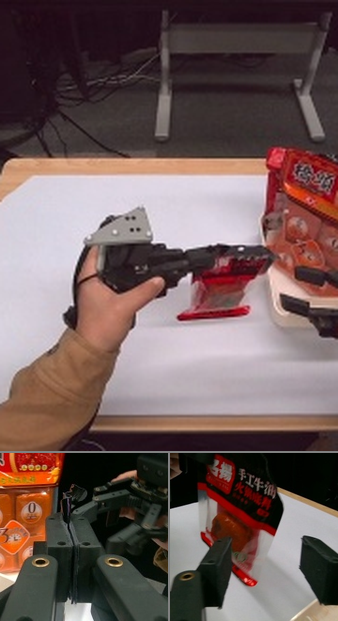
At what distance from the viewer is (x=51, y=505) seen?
1.156 feet

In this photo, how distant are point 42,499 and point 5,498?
0.063m

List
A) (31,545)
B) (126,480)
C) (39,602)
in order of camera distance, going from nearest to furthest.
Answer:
(39,602)
(126,480)
(31,545)

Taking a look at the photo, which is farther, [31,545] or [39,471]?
[31,545]

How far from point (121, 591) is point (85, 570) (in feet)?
0.086

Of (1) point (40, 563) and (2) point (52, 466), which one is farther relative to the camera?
(2) point (52, 466)

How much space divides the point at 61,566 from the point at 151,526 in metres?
0.155

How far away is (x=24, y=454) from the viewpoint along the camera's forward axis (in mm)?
298

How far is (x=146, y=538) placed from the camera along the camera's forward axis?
223mm

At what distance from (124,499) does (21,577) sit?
8.76 inches

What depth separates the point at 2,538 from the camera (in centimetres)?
31.8

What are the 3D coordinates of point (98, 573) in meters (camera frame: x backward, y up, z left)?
(-0.080, -0.014, -0.005)

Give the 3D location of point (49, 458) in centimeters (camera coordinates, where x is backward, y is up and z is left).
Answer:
(-32.4, 12.7, 5.6)

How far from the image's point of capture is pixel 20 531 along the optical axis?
0.333 metres

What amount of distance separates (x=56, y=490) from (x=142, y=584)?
1.023 feet

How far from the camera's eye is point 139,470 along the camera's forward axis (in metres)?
0.269

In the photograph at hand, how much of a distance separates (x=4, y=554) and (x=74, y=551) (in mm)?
275

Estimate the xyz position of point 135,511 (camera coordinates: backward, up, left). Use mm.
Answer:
(-287, 34, -67)

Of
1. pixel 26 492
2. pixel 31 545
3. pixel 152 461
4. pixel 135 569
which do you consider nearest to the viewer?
pixel 135 569

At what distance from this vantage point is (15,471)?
29.9 cm

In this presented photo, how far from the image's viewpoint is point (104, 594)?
7.5 centimetres

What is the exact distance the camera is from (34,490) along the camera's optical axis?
32.5 centimetres

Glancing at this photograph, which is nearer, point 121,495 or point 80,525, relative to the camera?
point 80,525
